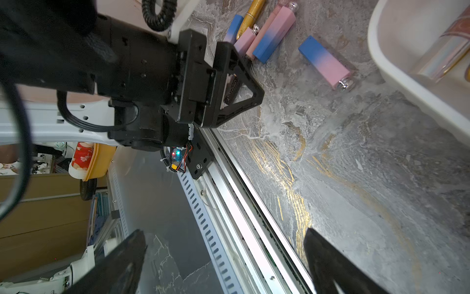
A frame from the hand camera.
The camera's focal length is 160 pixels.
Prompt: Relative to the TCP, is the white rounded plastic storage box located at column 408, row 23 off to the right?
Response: yep

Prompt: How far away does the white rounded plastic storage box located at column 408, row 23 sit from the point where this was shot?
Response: That's 164 mm.

